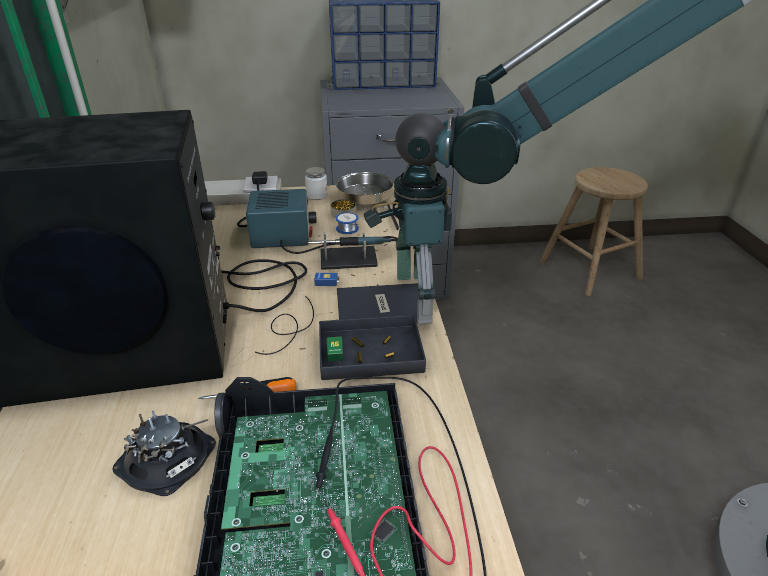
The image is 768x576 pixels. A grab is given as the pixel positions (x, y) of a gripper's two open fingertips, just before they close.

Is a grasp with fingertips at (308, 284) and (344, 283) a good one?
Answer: Yes

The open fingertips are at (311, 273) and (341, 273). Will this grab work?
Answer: No

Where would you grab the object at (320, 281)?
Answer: [[311, 281], [341, 279]]

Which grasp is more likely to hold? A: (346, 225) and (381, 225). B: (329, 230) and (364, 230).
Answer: B

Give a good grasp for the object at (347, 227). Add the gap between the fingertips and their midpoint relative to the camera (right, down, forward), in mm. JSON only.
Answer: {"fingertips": [[332, 227], [361, 226]], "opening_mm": 69, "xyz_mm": [-86, -144, 1326]}

